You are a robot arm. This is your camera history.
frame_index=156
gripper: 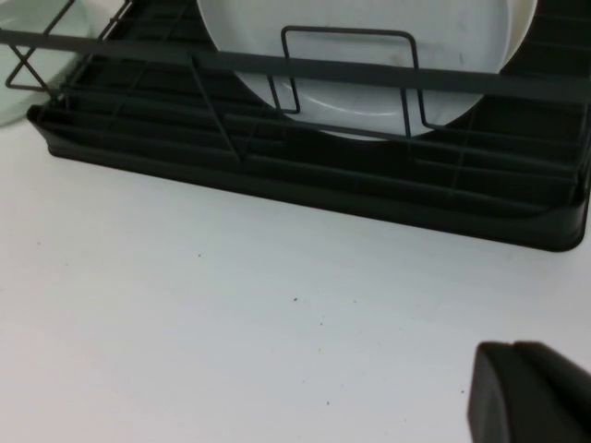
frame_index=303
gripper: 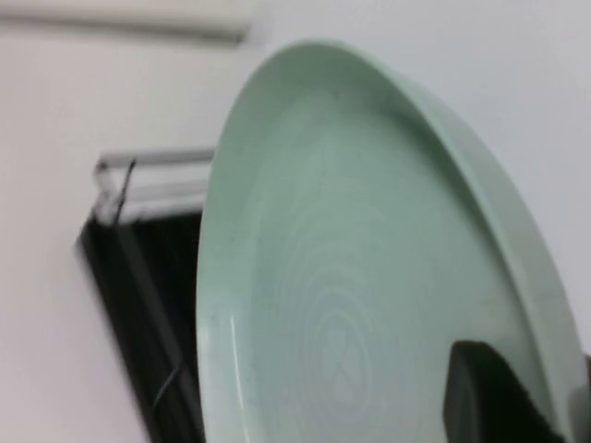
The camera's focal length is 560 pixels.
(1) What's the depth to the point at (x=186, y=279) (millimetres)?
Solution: approximately 547 mm
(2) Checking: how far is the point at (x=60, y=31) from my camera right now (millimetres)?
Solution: approximately 700 mm
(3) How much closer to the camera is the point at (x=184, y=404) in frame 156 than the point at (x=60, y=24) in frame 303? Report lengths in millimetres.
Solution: 368 mm
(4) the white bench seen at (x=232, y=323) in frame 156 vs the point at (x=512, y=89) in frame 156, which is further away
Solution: the white bench seen at (x=232, y=323) in frame 156
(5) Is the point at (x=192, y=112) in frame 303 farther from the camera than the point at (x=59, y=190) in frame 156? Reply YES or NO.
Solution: YES
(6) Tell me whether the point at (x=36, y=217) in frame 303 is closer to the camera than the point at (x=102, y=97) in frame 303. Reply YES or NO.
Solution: YES
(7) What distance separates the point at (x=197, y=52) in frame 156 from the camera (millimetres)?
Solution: approximately 299 mm
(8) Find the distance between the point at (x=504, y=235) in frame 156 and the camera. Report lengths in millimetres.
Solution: approximately 345 mm
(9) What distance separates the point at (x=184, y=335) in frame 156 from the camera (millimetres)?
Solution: approximately 362 mm
